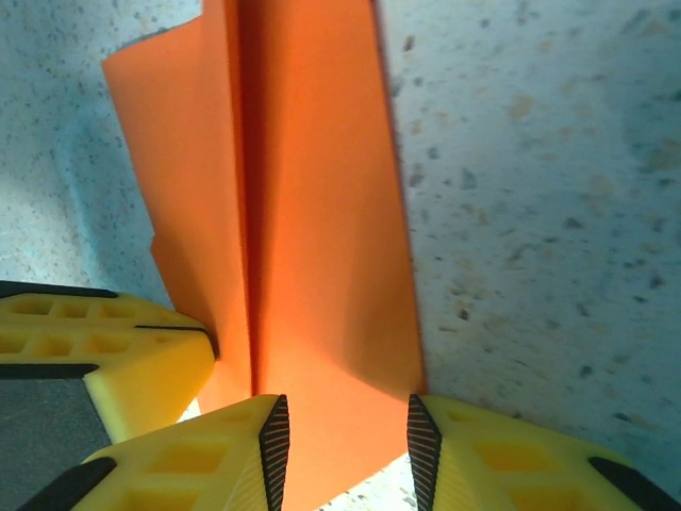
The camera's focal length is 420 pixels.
left/right + up/down from the gripper axis to the orange sheet located at (320, 308)
I need it in cm. Reply in plain English. -> Pointing the fingers straight at the orange sheet located at (320, 308) calls for a shift of 0.7 centimetres left and 1.6 centimetres up.
What is the depth gap between the gripper fingertips and the orange sheet located at (320, 308), along the approach direction only (cm)? Reply in plain English. -> The fingertips would draw even with the orange sheet located at (320, 308) after a forward move of 1.9 centimetres.
